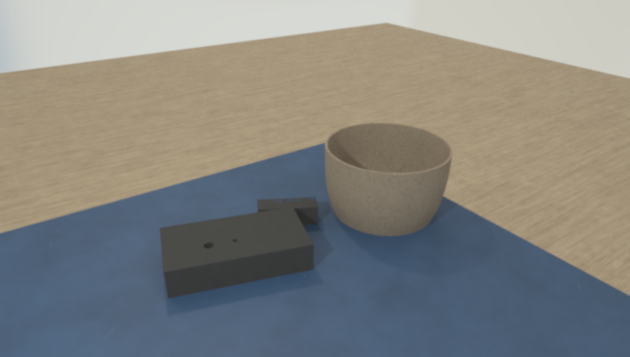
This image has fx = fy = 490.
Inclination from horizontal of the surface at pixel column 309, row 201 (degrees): 0
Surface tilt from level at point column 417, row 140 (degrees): 89
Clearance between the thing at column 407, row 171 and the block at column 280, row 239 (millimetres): 52
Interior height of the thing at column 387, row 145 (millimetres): 81
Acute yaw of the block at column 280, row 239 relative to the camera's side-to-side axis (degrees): 18
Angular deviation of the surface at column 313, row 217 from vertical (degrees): 0
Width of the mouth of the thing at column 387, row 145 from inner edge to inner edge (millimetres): 147
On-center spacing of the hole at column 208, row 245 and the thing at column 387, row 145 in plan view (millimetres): 237
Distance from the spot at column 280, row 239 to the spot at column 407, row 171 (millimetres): 242
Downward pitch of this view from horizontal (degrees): 28
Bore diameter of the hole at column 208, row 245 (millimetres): 10
